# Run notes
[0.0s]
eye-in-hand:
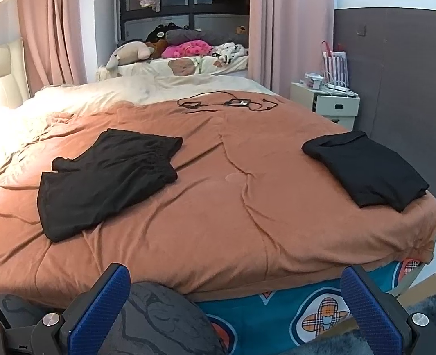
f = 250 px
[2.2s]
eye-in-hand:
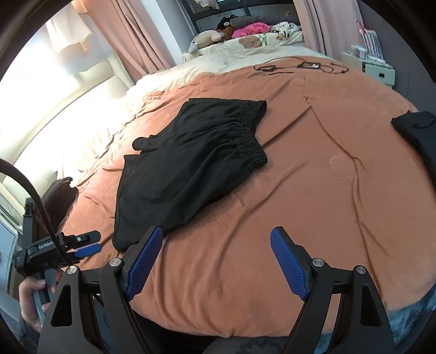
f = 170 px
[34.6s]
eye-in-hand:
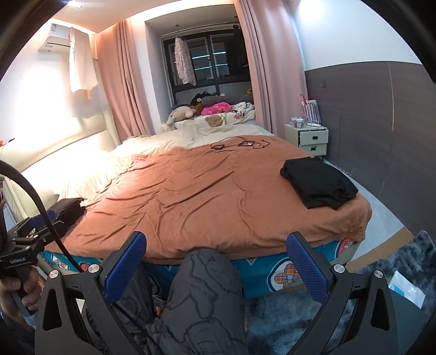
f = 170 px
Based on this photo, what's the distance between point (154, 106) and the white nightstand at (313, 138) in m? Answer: 1.93 metres
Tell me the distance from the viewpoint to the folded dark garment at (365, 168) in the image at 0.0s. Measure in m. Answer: 0.45 metres
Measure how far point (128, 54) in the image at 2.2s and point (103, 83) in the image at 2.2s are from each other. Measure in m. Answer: 0.39 metres
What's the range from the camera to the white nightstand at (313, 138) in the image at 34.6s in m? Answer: 1.66 metres
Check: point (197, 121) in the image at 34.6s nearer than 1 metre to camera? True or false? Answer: false
